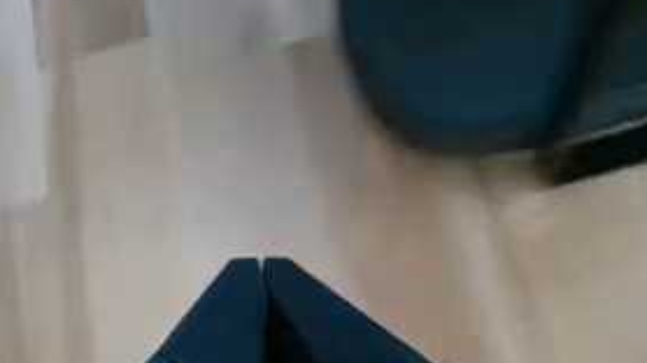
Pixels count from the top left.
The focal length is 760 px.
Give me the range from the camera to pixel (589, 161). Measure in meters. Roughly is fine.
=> 0.23 m
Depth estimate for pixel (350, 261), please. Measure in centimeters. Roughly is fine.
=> 23 cm
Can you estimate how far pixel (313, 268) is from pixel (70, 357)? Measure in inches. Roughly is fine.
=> 3 in
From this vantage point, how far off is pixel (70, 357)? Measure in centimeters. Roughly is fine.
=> 23 cm
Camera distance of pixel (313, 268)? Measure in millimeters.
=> 229 mm
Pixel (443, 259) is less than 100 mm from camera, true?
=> No
